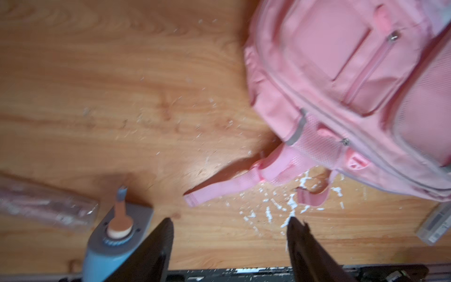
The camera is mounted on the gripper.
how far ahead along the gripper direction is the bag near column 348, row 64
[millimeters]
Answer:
147 millimeters
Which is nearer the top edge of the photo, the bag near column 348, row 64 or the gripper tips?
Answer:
the bag near column 348, row 64
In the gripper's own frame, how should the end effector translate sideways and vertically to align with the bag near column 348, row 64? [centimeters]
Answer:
right 14.9 centimeters / up 7.4 centimeters
